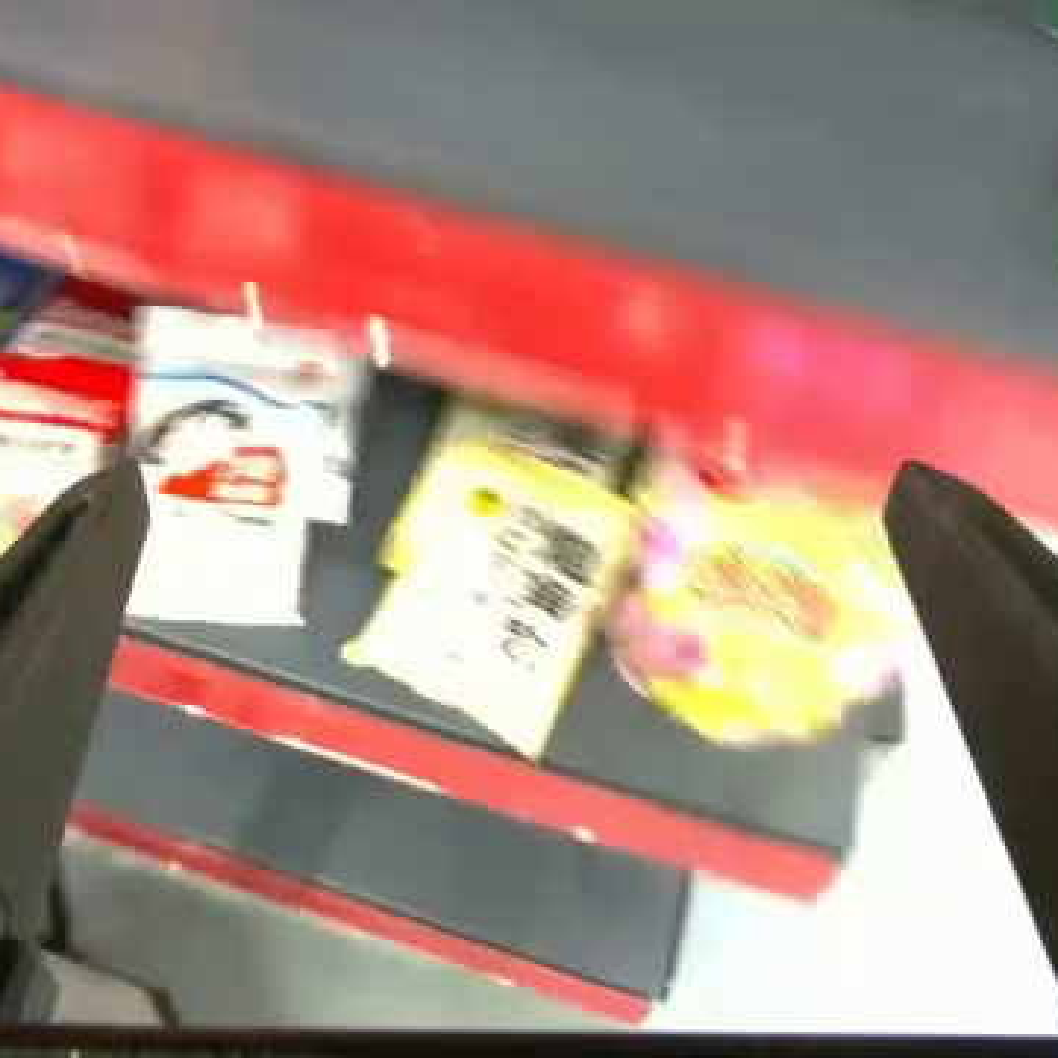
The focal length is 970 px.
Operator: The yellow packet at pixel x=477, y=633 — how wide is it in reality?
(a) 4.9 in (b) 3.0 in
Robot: (a) 4.9 in
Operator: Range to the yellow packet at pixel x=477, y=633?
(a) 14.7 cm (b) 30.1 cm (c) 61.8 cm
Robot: (c) 61.8 cm
